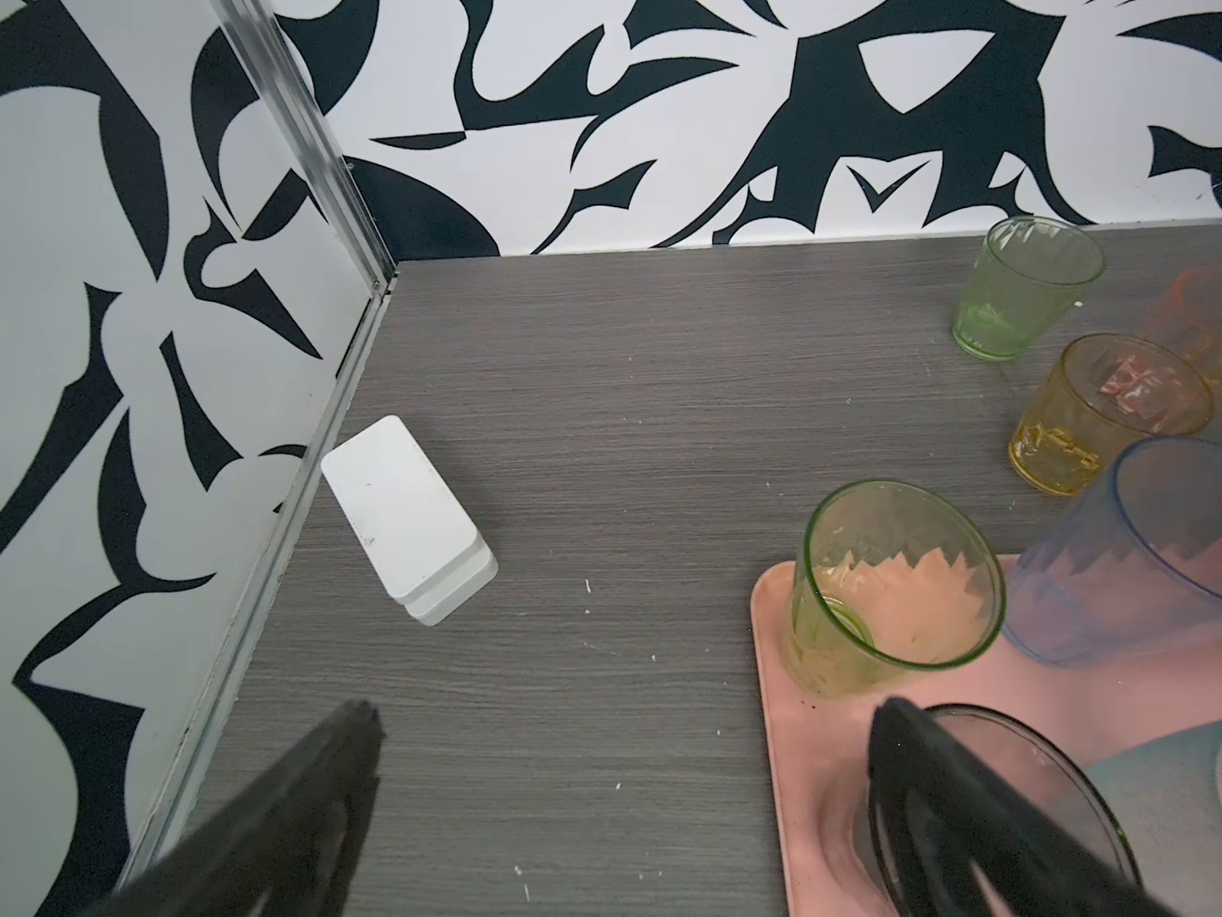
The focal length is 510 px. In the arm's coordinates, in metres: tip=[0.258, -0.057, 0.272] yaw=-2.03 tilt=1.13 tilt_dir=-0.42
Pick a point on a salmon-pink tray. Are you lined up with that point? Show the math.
Salmon-pink tray: at (1103, 708)
Where the gripper would land if it went straight down: (650, 822)
Offset right in the picture ≈ 0.282 m
Offset up in the picture ≈ 0.049 m
Picture right, in the arm's axes = (cos(yaw), sin(yaw)) = (cos(-2.03), sin(-2.03)) = (-0.443, -0.896)
Picture up, in the arm's axes = (-sin(yaw), cos(yaw)) = (0.896, -0.443)
Move = offset right × picture right + offset up × picture up = 0.282 × (-0.443, -0.896) + 0.049 × (0.896, -0.443) = (-0.081, -0.274) m
New position = tip + move = (0.258, -0.057) + (-0.081, -0.274) = (0.177, -0.331) m
Distance to move = √((-0.081)² + (-0.274)²) = 0.286 m
Lined up (within 0.02 m)? 0.286 ≥ 0.02, so no
